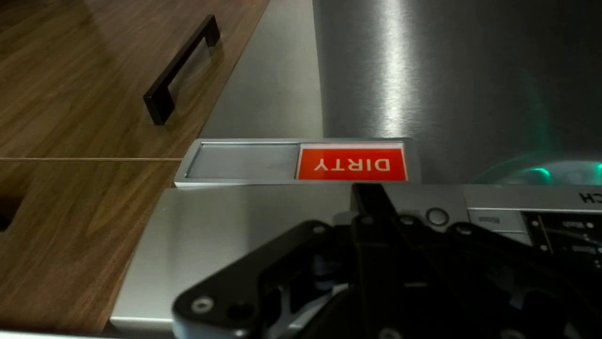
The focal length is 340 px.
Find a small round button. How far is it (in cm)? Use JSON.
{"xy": [437, 216], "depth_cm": 20.6}
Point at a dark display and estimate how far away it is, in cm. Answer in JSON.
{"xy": [568, 235], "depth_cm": 19.1}
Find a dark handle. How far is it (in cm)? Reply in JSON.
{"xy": [181, 59], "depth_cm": 40.4}
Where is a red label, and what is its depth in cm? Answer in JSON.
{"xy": [352, 163], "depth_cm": 25.7}
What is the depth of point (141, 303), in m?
0.194
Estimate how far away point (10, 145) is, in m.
0.355
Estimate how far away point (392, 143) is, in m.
0.269
